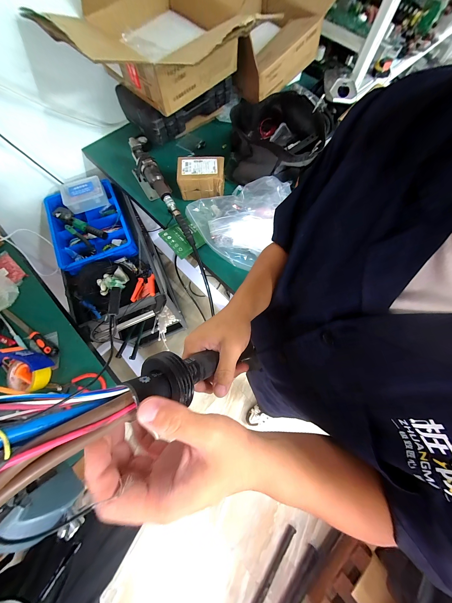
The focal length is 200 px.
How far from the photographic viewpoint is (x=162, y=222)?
76.9 centimetres

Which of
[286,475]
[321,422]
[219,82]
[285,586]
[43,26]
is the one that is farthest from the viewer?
[285,586]

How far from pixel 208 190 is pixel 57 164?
735mm

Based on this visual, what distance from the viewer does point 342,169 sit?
8.56 inches

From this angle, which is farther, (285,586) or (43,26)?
(285,586)

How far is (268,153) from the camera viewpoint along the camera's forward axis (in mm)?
693

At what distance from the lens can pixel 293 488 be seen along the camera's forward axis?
0.588ft

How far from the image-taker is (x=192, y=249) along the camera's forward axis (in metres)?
0.725

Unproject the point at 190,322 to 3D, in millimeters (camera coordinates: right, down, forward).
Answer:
(-270, 157, 1530)

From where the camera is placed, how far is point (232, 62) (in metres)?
0.774

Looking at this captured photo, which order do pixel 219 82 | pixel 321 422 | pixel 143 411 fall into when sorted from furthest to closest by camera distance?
pixel 219 82 → pixel 321 422 → pixel 143 411

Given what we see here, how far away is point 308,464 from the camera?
0.206 m

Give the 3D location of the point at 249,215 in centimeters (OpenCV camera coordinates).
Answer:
(8.3, -30.5, 70.9)

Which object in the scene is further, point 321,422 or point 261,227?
point 261,227

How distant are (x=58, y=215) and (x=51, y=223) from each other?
1.74 inches

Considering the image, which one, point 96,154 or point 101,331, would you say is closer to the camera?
point 101,331

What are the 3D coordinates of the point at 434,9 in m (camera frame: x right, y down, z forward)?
(1.399, -1.953, 1.340)

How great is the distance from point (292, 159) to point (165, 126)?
51.5 cm

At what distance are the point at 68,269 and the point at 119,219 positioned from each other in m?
0.305

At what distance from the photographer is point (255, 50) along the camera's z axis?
3.182ft

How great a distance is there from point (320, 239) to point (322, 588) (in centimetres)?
185.1

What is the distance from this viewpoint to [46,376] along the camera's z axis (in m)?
0.568

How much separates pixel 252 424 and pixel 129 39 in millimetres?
1859
